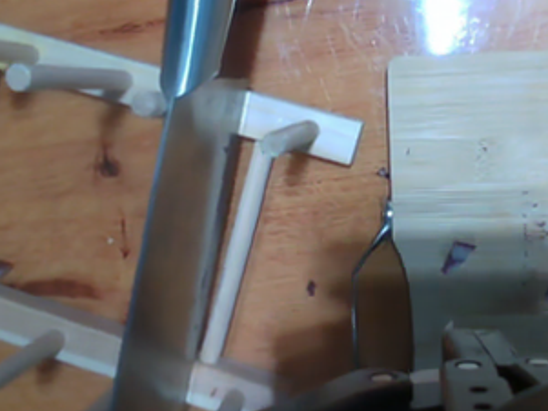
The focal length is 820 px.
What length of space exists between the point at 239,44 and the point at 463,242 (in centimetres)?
13.3

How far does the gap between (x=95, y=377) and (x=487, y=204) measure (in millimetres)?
198

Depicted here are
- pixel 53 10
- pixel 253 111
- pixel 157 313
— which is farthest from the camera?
pixel 53 10

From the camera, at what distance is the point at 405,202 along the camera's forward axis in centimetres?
34.7

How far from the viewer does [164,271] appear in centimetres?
30.8

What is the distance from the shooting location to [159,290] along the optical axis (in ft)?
1.003

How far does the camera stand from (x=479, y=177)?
34.1 cm

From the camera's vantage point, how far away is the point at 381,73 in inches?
14.22

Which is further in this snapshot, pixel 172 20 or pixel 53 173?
pixel 53 173

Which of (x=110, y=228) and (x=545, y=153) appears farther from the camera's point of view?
(x=110, y=228)

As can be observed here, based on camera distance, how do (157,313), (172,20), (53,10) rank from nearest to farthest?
(172,20) < (157,313) < (53,10)

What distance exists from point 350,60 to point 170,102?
115 mm

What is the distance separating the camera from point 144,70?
35.9 centimetres

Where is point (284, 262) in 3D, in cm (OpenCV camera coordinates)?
(0.5, 2.6, 37.8)

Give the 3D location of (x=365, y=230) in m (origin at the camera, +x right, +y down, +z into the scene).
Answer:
(0.041, 0.011, 0.370)

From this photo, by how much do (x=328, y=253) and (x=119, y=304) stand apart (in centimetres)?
10.1

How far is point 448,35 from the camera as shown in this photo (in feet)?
1.164

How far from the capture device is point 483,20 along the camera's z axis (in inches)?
13.84

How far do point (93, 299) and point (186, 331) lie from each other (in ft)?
0.206

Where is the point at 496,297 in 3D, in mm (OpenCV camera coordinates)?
(94, 39, 345)

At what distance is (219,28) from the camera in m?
0.275

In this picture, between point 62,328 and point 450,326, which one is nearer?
point 450,326

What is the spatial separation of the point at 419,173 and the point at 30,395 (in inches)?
8.34
